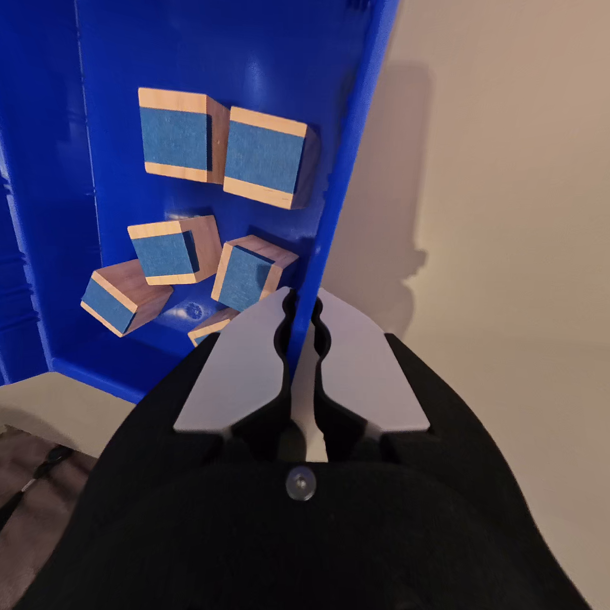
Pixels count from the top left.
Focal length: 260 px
i need the depth for the spot at [273, 264]
About 5.6 inches from the camera.
Along the viewing direction, how far away is the spot at [257, 448]?
Roughly 2.9 inches.
24 inches: is the spot at [330, 459] farther than that from the camera?
no
distance from the spot at [257, 448] to the spot at [365, 437]?
It's about 1.2 inches.
